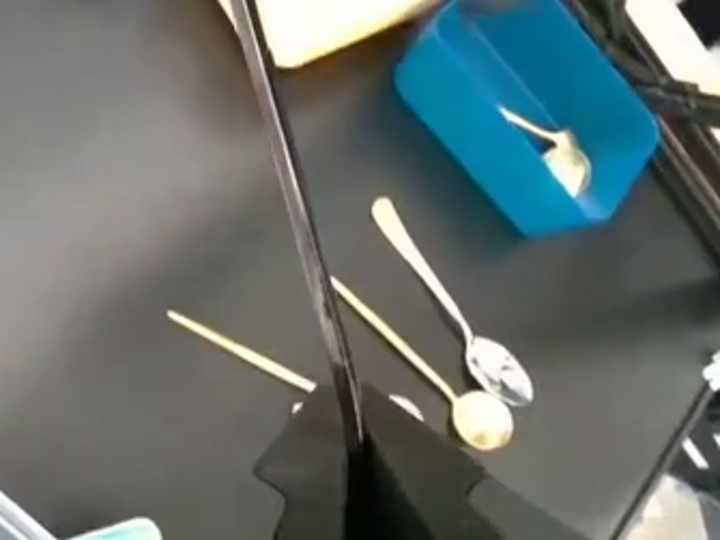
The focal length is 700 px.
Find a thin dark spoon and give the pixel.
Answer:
(274, 134)

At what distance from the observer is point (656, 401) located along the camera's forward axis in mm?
583

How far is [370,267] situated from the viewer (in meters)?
0.475

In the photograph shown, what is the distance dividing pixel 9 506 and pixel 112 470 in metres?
0.058

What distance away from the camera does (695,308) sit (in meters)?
0.639

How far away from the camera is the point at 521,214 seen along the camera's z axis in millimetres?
537

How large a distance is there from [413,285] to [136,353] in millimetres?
199

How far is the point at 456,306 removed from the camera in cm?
50.2

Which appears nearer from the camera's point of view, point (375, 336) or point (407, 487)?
point (407, 487)

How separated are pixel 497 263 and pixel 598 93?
0.514ft

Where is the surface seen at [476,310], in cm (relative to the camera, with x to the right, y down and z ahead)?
(8.1, 3.0, 51.2)

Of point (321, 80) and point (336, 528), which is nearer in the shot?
point (336, 528)

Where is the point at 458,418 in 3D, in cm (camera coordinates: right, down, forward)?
(6.4, 9.9, 47.2)

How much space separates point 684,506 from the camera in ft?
4.307

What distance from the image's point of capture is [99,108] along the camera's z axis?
405 mm

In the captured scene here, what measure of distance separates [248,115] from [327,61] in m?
0.082

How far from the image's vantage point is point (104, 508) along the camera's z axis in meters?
0.351

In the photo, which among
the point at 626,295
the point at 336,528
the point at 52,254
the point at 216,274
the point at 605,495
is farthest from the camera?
the point at 626,295
